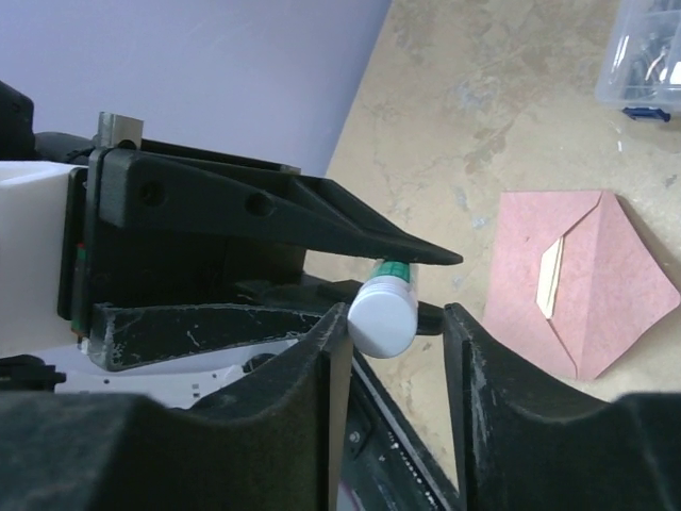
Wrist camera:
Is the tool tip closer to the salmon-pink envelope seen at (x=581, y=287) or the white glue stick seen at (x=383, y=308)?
The white glue stick
